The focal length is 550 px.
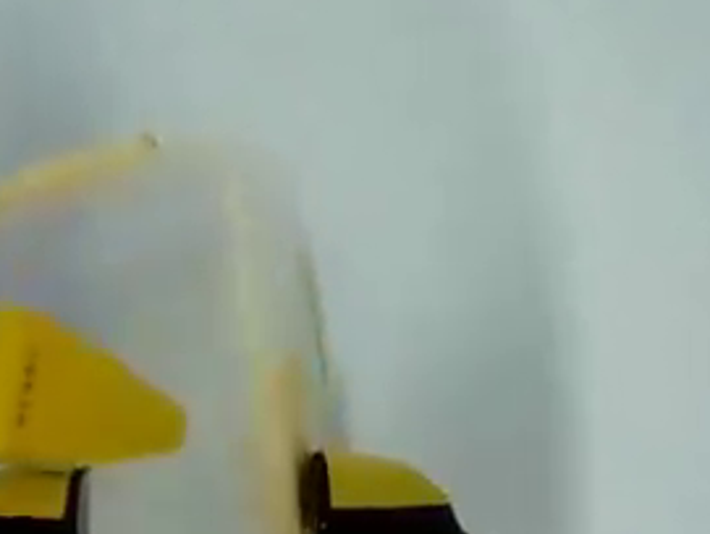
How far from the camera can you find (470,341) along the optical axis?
183 millimetres

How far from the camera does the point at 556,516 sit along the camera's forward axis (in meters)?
0.17

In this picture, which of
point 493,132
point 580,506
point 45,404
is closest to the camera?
point 45,404

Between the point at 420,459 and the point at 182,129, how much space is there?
157 millimetres

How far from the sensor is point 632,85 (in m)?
0.19

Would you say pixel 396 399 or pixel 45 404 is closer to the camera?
pixel 45 404

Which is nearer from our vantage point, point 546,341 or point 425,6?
point 546,341

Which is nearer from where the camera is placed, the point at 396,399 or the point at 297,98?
the point at 396,399

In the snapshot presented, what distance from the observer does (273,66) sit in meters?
0.21

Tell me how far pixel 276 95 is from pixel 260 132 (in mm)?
17

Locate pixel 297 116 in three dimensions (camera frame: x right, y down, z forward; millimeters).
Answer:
(-21, -58, 207)

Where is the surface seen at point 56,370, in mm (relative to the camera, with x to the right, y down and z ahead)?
(-44, 17, 75)

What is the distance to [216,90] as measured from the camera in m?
0.21

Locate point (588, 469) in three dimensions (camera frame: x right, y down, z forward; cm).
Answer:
(8.3, 6.9, 16.9)

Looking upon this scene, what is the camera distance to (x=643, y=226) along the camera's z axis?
0.18 m

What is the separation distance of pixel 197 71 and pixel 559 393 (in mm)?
189

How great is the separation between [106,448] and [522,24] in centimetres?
20.3

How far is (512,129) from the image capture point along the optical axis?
193mm

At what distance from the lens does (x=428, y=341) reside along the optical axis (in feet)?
0.61

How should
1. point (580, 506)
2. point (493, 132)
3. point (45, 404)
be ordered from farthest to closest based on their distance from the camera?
point (493, 132) → point (580, 506) → point (45, 404)

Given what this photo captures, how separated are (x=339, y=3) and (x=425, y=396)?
0.514ft

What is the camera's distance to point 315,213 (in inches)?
7.85
